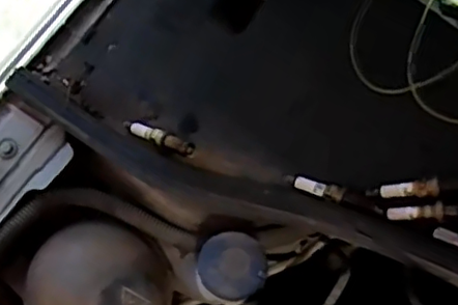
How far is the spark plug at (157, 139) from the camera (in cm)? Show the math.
Endpoints: (124, 123), (194, 151)
Physical size: about 6.4 cm
Size in the image = sqrt((194 - 124)^2 + (151 - 123)^2) = 75 px
Focal length: about 640 px
Depth = focal length * physical size / size in the image = 640 * 6.4 / 75 = 54.6 cm
